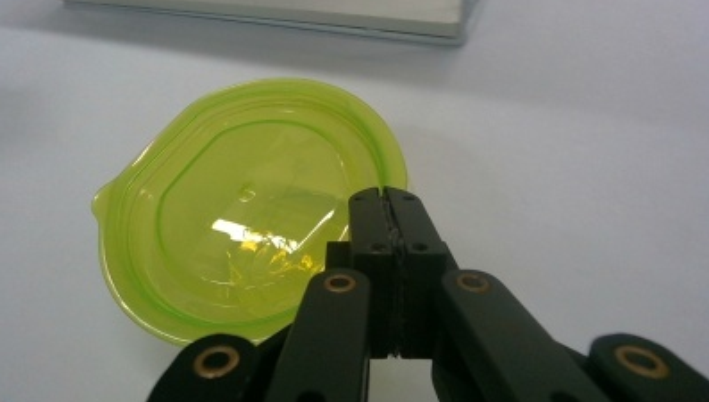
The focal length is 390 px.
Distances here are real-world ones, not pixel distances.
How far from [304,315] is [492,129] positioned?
0.170 meters

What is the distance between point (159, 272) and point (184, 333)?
36 millimetres

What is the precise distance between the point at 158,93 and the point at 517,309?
0.923 feet

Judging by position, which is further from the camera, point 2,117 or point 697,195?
point 2,117

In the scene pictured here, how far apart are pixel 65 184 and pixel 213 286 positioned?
154 millimetres

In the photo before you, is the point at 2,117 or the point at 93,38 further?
the point at 93,38

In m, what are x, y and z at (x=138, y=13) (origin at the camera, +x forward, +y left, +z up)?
(0.335, 0.191, 0.165)

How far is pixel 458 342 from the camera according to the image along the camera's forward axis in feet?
0.210

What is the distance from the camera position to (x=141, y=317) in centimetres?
14.8

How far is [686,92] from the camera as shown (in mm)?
194

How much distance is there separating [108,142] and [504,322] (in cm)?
27.6

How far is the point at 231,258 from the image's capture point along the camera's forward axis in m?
0.168

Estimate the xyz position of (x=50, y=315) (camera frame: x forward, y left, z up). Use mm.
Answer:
(194, 155, -58)

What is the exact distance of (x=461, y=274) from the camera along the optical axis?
0.075m

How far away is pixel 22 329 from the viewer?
193 mm

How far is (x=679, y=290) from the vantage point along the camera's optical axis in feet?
0.491

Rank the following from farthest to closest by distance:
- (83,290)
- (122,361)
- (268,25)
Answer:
1. (268,25)
2. (83,290)
3. (122,361)

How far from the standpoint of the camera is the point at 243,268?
0.165 meters

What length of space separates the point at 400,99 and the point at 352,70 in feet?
0.137

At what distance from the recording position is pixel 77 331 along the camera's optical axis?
18.7cm

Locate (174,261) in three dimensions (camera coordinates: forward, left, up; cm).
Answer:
(16.8, 7.9, -2.7)

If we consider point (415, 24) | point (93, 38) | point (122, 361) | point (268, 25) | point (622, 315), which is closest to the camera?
point (622, 315)

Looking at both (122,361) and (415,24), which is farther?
(415,24)
